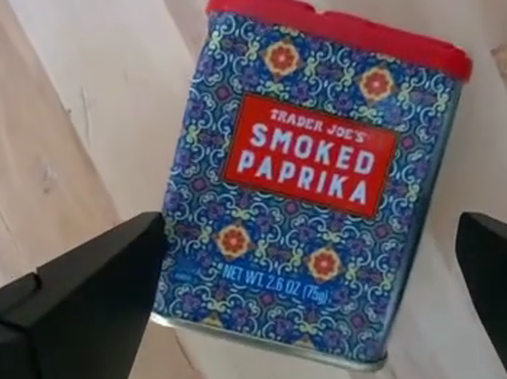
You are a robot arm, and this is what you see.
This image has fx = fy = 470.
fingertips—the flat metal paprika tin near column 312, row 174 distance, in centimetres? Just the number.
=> 1.3
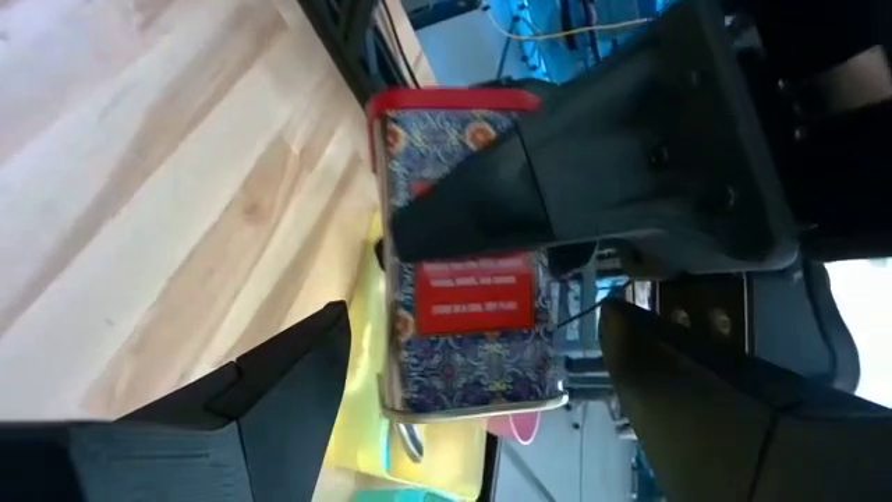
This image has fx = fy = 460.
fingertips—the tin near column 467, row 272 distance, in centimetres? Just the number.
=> 1.4
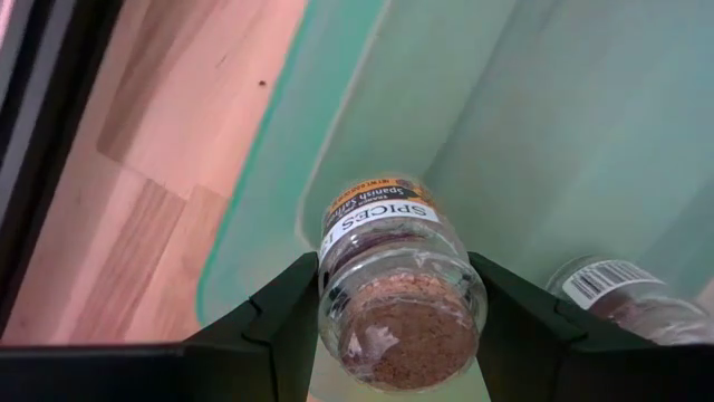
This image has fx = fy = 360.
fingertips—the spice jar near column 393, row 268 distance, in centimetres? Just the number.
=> 3.7
